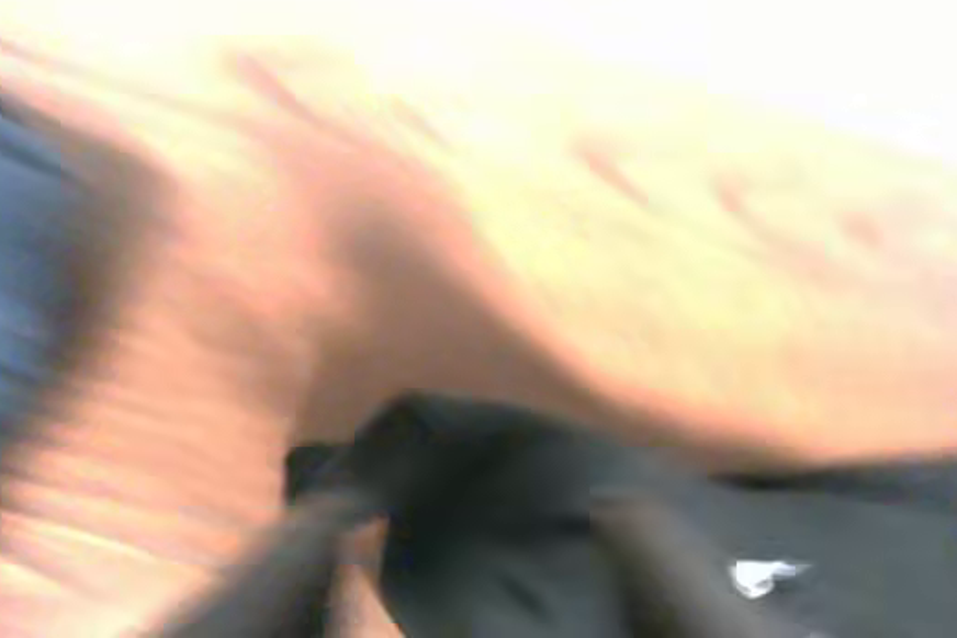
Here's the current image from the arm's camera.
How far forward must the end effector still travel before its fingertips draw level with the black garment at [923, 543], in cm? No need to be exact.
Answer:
I'd say 16 cm.
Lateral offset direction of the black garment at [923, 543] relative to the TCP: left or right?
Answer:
Right.
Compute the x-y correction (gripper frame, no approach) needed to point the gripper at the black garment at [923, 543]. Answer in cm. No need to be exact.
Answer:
Shift 24 cm to the right and 18 cm down.
